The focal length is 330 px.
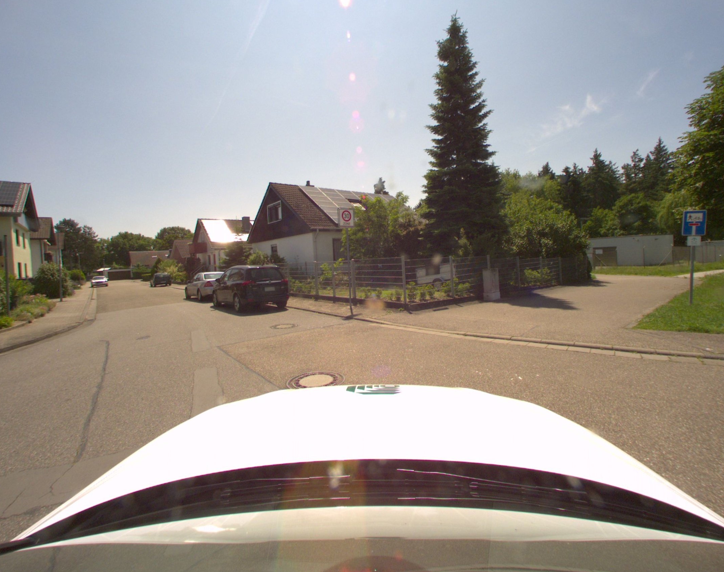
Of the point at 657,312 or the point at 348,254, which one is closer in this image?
the point at 657,312

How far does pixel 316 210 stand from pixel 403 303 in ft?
43.3

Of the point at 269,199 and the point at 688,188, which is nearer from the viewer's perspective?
the point at 688,188

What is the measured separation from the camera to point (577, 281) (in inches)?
744

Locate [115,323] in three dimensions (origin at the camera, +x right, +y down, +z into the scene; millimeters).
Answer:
(-8044, 1164, 10963)

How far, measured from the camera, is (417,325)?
7905 millimetres

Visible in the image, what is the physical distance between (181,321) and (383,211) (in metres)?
12.3

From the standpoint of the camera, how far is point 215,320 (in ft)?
33.2

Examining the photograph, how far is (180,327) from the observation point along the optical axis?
30.0ft

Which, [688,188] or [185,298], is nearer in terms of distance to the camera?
[688,188]

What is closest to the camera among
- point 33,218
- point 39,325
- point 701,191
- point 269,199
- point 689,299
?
point 689,299

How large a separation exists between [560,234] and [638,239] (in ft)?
103

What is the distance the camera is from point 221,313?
11.9 meters

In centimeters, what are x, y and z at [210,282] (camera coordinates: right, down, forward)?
(-726, -22, 1581)

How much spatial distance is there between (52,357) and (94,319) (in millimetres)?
7096

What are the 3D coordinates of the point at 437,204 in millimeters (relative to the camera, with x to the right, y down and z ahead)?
(3897, -4155, 16436)

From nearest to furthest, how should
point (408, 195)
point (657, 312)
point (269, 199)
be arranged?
point (657, 312) → point (408, 195) → point (269, 199)

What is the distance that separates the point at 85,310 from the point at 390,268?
15.3 m

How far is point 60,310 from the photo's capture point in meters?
16.5

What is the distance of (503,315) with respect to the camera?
8622 millimetres

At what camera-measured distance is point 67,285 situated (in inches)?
989

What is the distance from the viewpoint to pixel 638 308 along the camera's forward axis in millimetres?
9177

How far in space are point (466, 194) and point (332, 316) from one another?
996 centimetres
